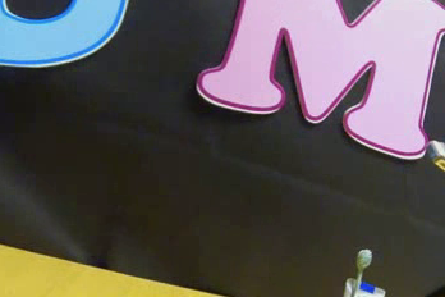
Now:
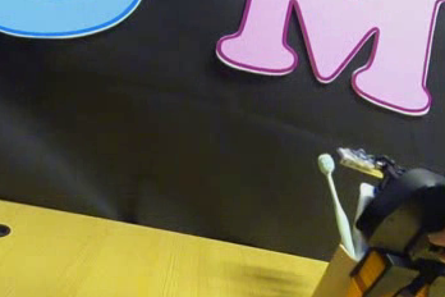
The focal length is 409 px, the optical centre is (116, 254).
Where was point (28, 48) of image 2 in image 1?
[0, 75]
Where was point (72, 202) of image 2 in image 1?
[40, 242]
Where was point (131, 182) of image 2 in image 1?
[102, 224]
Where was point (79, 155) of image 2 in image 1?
[49, 193]
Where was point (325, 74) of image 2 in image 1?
[314, 114]
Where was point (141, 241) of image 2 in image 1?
[109, 287]
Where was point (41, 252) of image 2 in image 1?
[4, 295]
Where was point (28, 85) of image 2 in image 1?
out of view
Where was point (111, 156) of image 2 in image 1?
[82, 196]
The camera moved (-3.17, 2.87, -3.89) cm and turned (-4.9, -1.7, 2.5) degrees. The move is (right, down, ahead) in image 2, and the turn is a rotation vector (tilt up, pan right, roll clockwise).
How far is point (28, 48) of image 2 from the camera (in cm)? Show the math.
In image 1: (0, 75)
Lens distortion: too large to triangulate
Depth by eye ≈ 53.9 cm
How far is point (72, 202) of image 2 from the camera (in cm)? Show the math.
In image 1: (40, 242)
Lens distortion: too large to triangulate
Depth by eye ≈ 72.5 cm
